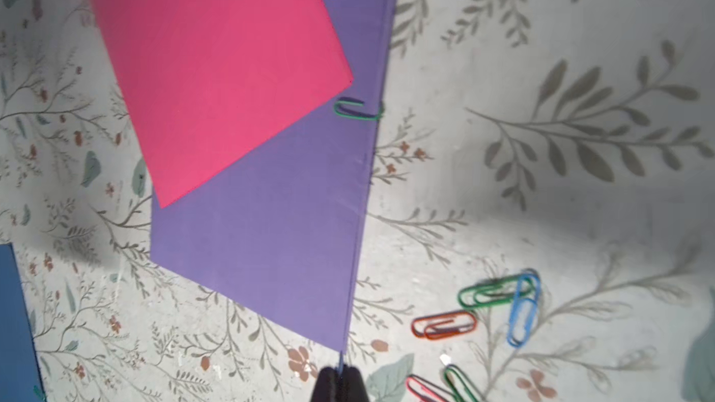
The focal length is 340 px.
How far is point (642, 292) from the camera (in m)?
0.110
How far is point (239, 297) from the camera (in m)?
0.198
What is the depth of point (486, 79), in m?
0.123
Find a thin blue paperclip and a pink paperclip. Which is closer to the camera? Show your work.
Thin blue paperclip: at (530, 276), depth ≈ 12.3 cm
Pink paperclip: at (431, 398), depth ≈ 14.9 cm
Comparison: 12.3 < 14.9
Closer to the camera: thin blue paperclip
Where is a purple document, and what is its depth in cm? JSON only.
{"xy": [262, 235], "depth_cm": 18.3}
